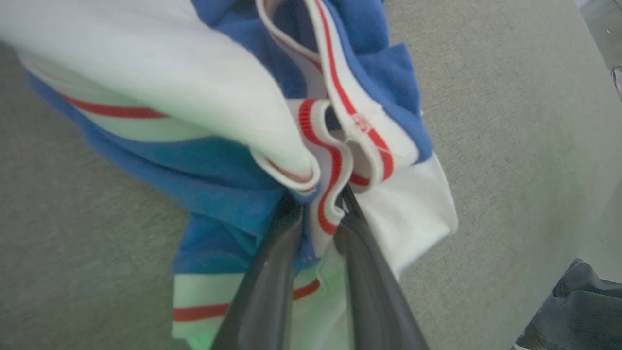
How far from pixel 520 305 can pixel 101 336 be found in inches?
10.55

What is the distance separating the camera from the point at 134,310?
0.09 meters

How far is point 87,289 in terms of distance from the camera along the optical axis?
0.286 feet

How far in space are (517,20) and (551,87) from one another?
0.07m

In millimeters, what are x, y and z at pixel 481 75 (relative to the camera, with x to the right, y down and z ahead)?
(135, -71, 182)

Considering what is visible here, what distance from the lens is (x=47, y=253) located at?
0.278 feet

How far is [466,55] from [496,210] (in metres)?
0.12

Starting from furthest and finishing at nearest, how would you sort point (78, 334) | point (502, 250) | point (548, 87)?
point (548, 87) > point (502, 250) > point (78, 334)

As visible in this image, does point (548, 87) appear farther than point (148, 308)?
Yes

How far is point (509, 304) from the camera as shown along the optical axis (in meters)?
0.17

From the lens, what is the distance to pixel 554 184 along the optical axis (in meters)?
0.20

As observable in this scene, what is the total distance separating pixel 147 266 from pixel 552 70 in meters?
0.36

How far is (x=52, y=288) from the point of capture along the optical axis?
0.274 feet

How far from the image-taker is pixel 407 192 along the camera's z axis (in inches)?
4.76

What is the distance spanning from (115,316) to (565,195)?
33.9cm

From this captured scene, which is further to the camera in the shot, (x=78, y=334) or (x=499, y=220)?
(x=499, y=220)

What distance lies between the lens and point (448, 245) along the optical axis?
0.15 metres

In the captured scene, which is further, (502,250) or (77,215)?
(502,250)

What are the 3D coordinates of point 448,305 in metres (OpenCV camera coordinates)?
(0.089, 0.091, 0.148)

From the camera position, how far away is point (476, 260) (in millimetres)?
159

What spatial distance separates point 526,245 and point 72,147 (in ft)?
0.97

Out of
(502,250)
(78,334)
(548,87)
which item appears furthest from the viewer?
(548,87)

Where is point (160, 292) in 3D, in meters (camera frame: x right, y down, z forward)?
(-0.062, 0.053, 0.095)
